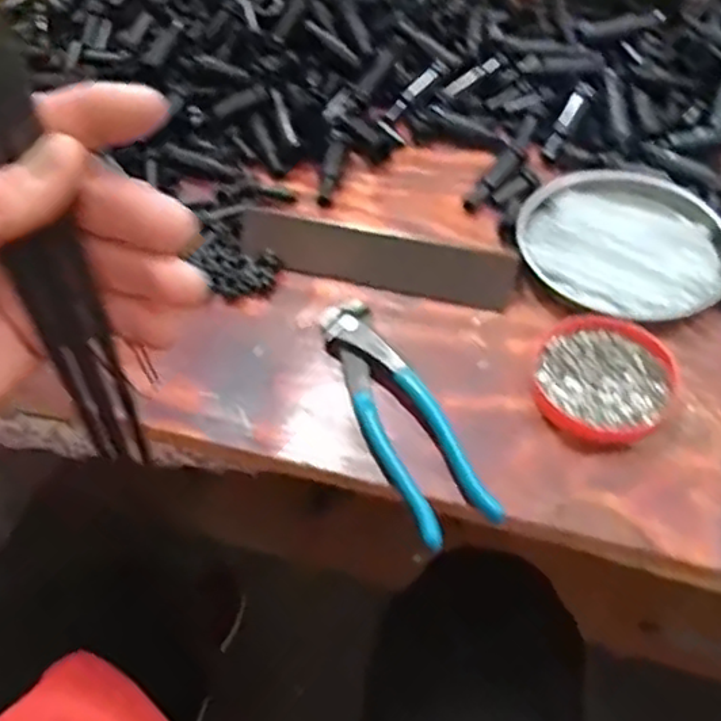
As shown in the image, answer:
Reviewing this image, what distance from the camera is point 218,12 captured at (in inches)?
26.96

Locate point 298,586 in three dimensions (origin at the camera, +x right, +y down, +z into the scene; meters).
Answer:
(-0.089, 0.318, 1.176)

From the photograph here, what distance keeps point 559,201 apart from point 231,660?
85.0 centimetres

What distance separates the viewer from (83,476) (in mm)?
1264

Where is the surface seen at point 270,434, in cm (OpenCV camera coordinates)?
(-5.5, 4.4, 48.7)

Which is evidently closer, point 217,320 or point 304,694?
point 217,320

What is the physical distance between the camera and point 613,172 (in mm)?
583

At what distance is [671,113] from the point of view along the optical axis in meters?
0.636

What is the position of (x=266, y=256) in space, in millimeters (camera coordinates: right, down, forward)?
(-65, -72, 550)

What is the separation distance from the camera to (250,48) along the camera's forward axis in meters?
0.674

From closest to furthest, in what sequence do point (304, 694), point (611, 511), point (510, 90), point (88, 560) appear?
point (611, 511), point (510, 90), point (304, 694), point (88, 560)

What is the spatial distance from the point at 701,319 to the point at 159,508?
37.07 inches

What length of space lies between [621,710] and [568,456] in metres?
0.847

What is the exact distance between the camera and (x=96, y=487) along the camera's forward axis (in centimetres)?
126.2

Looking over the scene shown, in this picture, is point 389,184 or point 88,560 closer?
point 389,184

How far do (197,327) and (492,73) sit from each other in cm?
33.1

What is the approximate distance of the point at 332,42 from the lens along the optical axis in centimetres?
67.8

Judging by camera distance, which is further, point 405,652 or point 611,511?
point 405,652

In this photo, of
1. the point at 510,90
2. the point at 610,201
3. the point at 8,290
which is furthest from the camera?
the point at 510,90

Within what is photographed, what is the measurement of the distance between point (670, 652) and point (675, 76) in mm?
889

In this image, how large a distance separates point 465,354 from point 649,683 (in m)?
0.851

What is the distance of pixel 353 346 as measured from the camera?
505 millimetres

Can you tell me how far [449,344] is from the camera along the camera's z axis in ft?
1.693
